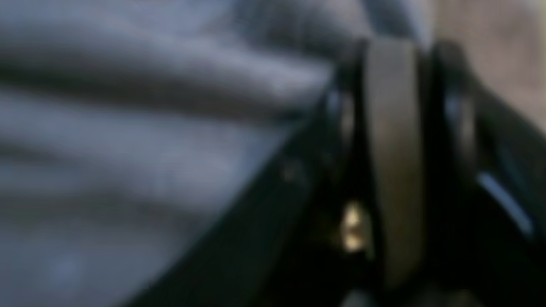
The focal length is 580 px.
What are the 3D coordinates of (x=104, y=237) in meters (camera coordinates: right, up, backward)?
(-0.034, -0.018, -0.139)

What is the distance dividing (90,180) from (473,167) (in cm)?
8.8

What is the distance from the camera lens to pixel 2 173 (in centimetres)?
14.9

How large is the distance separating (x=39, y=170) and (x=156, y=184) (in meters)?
0.028

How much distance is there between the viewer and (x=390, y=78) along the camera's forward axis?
0.332ft

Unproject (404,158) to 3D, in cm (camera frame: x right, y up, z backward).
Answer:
(2.3, -0.1, -9.8)

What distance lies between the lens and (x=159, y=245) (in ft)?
0.440

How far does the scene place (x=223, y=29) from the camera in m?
0.137

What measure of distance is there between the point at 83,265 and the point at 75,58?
0.046m

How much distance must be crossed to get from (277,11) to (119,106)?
0.136ft

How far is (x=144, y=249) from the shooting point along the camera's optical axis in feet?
0.444

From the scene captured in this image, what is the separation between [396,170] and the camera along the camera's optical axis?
0.323 ft

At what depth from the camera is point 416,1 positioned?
4.63 inches

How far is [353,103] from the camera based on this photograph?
10.1 centimetres

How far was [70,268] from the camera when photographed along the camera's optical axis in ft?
0.459

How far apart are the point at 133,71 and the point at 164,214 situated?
3.3cm

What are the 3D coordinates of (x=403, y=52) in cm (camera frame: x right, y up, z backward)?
(2.4, 1.8, -10.3)
